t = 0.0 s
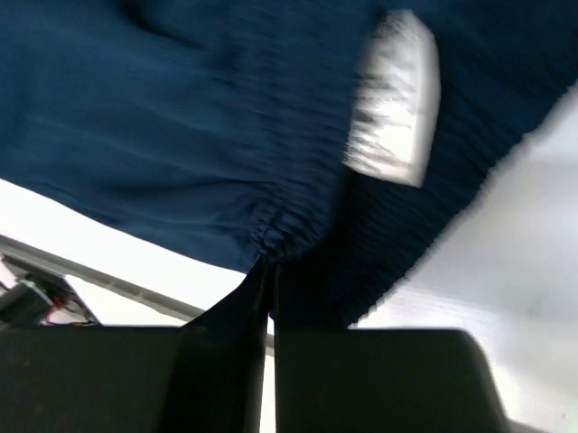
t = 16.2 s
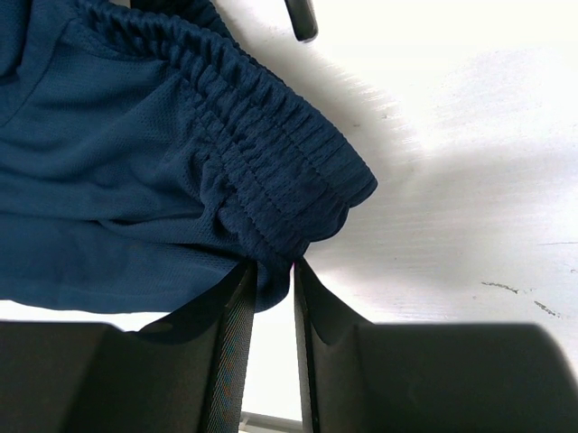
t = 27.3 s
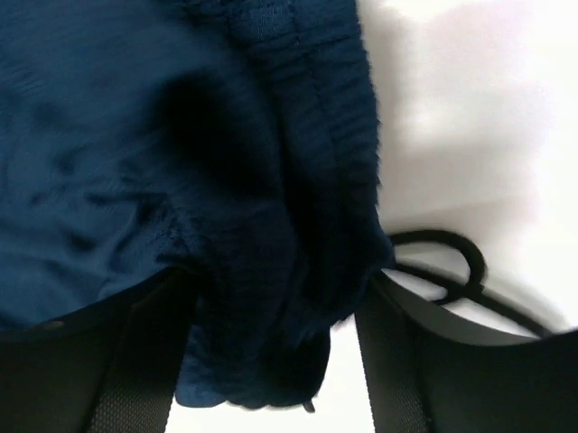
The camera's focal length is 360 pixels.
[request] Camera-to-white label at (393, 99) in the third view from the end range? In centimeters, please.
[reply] That's 10 cm.
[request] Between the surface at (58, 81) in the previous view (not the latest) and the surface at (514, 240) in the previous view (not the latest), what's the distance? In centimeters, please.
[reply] 23 cm or so.
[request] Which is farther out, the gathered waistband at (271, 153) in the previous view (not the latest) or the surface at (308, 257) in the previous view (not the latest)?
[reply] the surface at (308, 257) in the previous view (not the latest)
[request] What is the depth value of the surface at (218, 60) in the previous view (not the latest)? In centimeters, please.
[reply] It's about 14 cm away.
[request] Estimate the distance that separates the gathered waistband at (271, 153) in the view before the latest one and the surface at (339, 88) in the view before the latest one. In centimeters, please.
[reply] Somewhere around 4 cm.
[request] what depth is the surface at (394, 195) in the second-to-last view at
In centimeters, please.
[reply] Approximately 16 cm.
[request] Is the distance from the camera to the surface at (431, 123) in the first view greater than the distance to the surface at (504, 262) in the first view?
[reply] no
